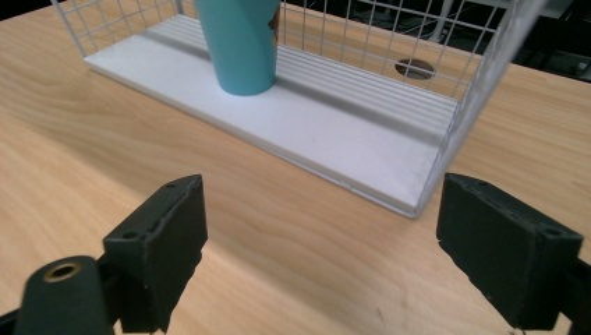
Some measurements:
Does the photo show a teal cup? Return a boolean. true
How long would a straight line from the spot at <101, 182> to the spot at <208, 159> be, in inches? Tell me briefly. Looks like 3.4in.
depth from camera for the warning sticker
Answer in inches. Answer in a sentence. I don't see any warning sticker in this image.
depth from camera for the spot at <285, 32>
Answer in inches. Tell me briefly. About 16.0in.
